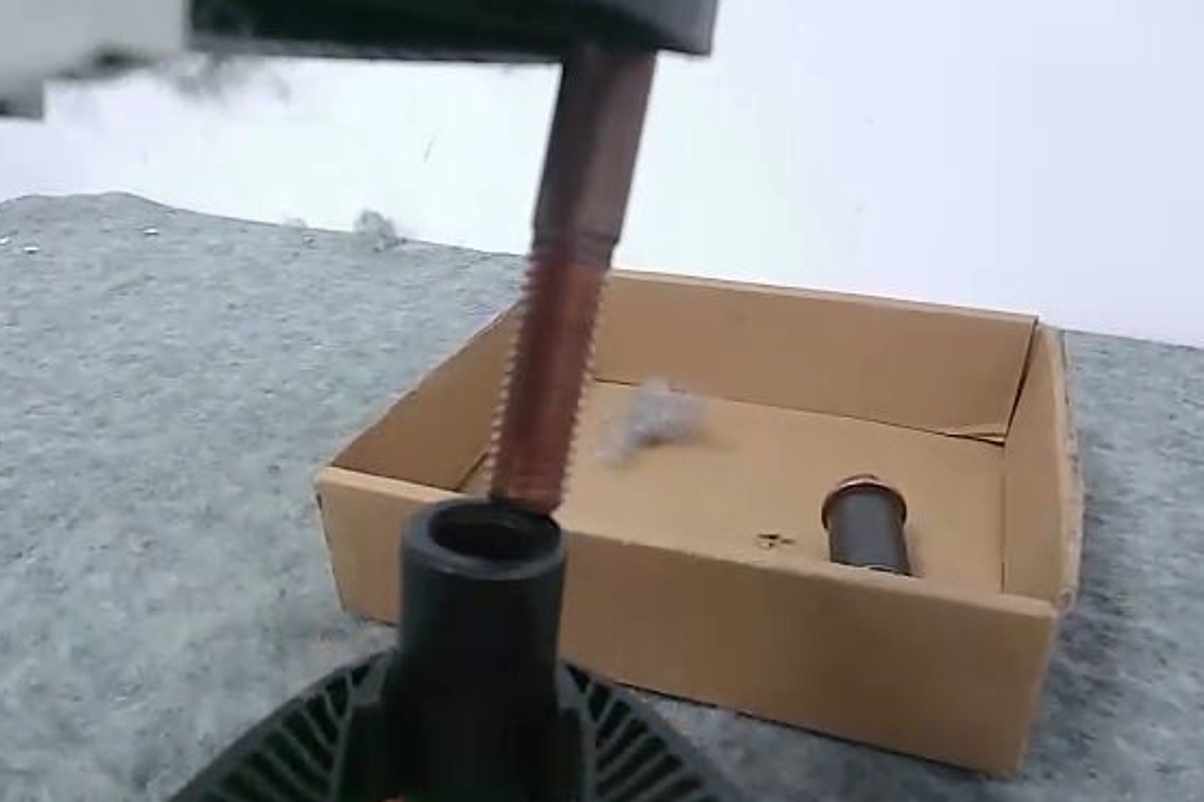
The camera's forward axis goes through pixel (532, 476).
- From the gripper camera's point of view, where exactly is the copper bolt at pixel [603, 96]? Please answer with x, y, z in m using the axes x forward, y right, z up.
= [0.100, 0.007, 0.039]
